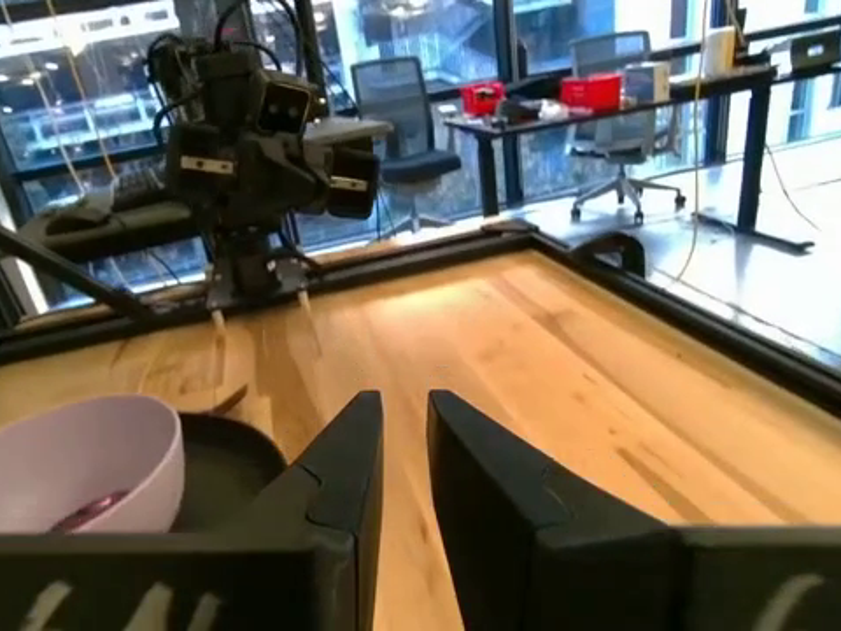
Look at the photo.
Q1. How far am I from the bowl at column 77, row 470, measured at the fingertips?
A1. 13.4 in

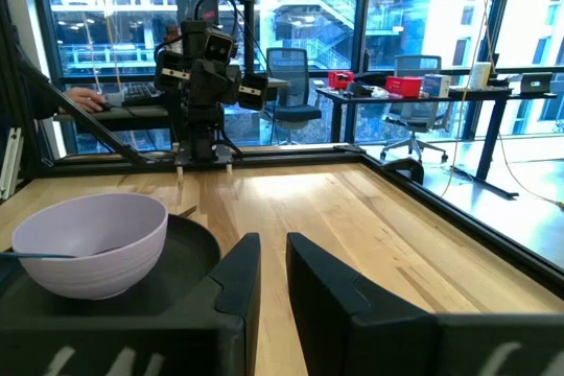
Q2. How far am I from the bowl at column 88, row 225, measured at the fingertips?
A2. 13.9 in

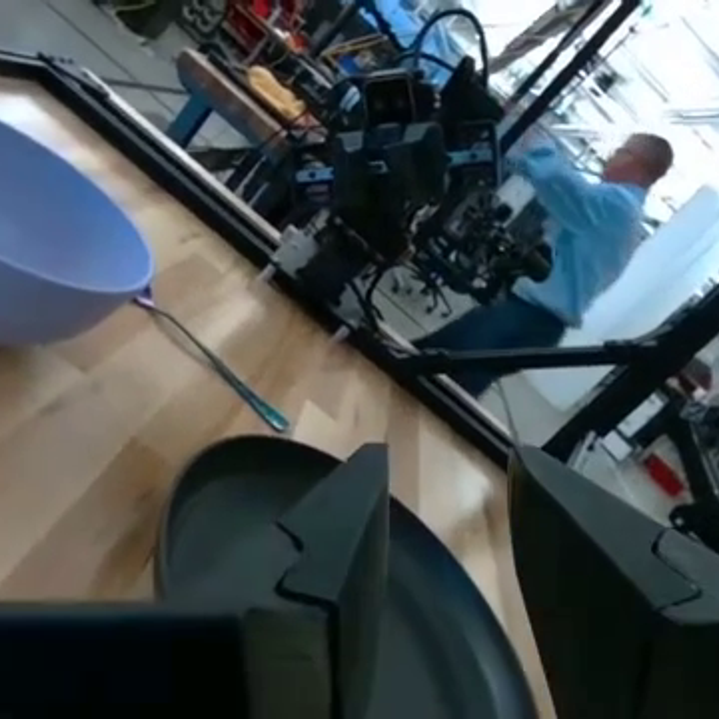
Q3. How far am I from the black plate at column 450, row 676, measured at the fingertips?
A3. 13.5 in

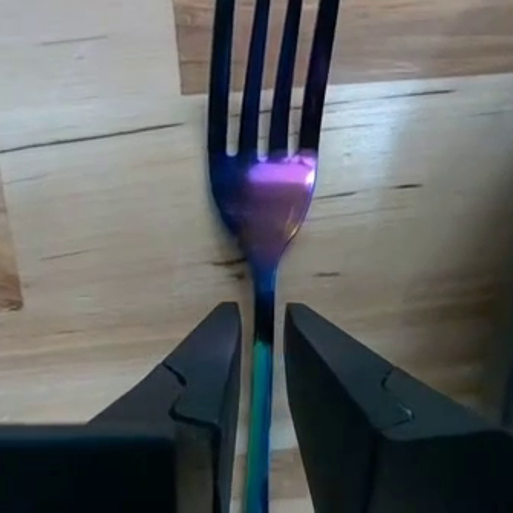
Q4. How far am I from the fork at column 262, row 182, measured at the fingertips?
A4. 1.3 in

